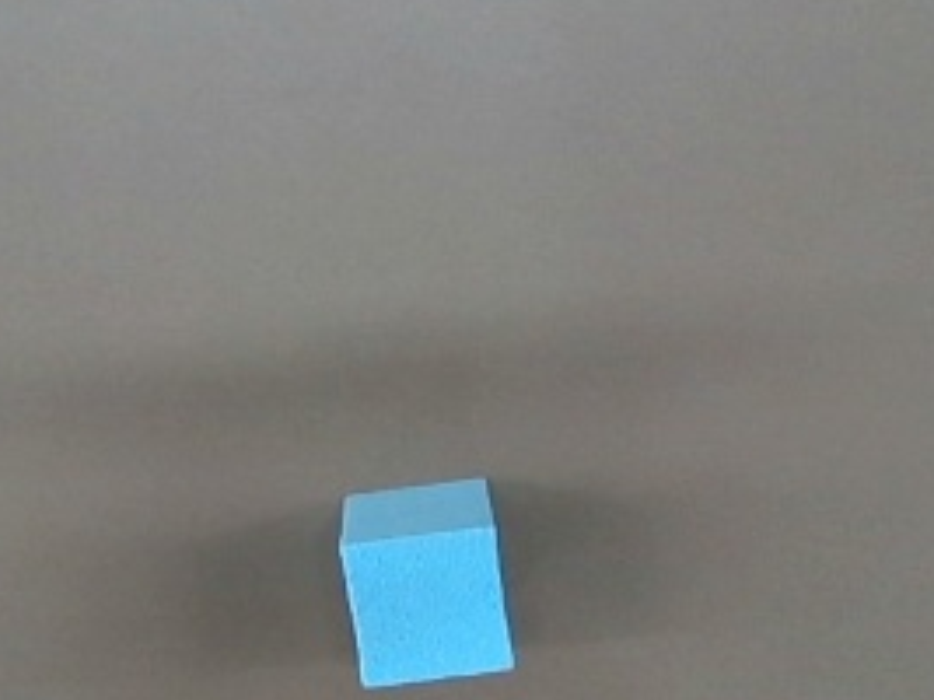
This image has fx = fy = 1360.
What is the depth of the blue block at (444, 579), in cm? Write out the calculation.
Physical size ≈ 5.8 cm
Opposite edges: (346, 594), (499, 572)
Apparent size = √((499 − 346)² + (594 − 572)²) = 155 px
Distance from the camera = focal length × physical size / apparent size = 1360 × 5.8 / 155 = 50.9 cm
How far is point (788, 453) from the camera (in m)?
0.57
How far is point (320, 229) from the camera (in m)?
0.54
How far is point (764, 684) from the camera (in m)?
0.59
